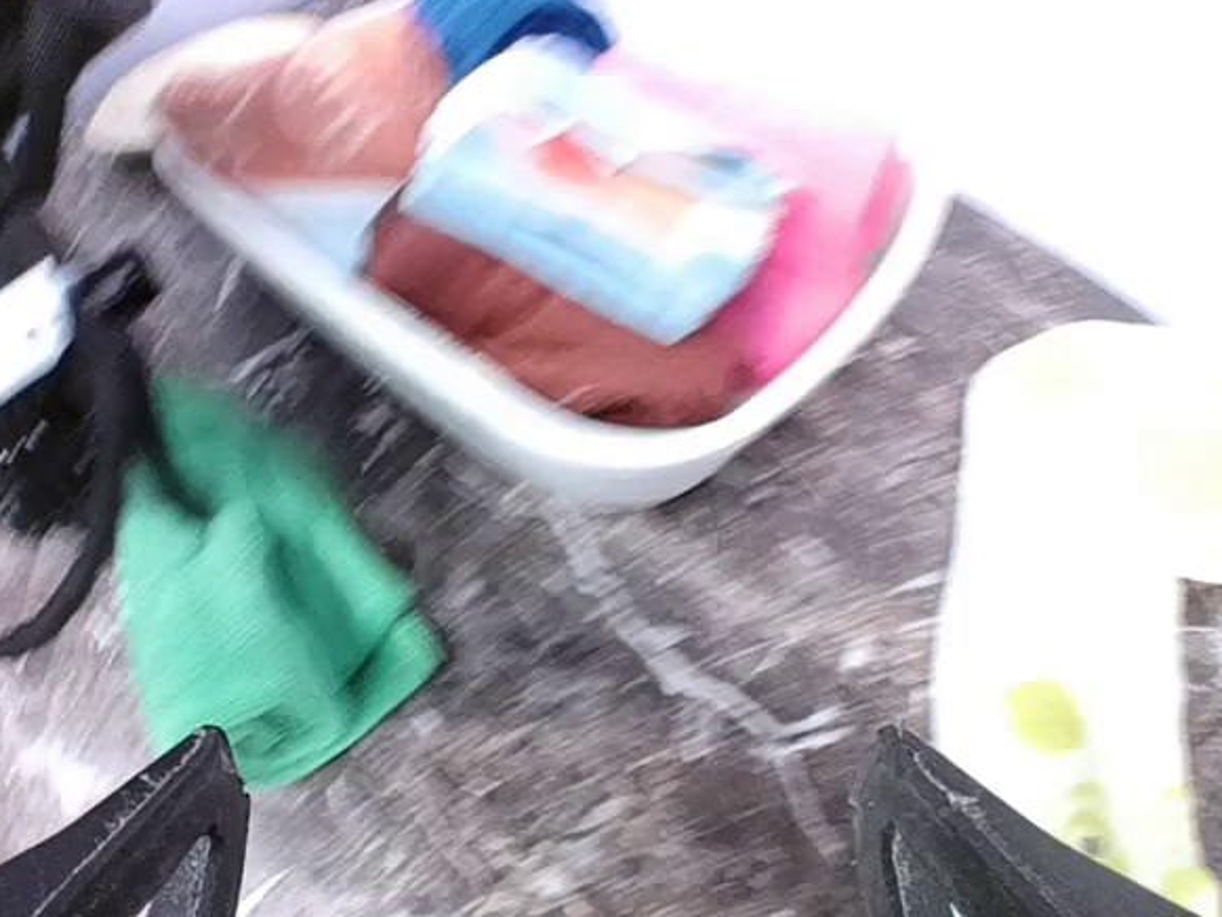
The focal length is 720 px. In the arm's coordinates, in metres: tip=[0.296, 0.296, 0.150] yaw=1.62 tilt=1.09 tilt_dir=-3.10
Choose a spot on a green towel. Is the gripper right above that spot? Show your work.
Green towel: at (278, 634)
Spot straight below the gripper: (547, 838)
Error right in the picture ≈ -0.078 m
Error up in the picture ≈ 0.052 m
Picture right, in the arm's axes = (cos(yaw), sin(yaw)) = (cos(1.62), sin(1.62)) = (-0.049, 0.999)
Picture up, in the arm's axes = (-sin(yaw), cos(yaw)) = (-0.999, -0.049)
Move = error right × picture right + error up × picture up = -0.078 × (-0.049, 0.999) + 0.052 × (-0.999, -0.049) = (-0.048, -0.080) m
New position = tip + move = (0.296, 0.296) + (-0.048, -0.080) = (0.248, 0.216) m
Length of the move = √((-0.048)² + (-0.080)²) = 0.093 m
Lined up (within 0.02 m)? 0.093 ≥ 0.02, so no
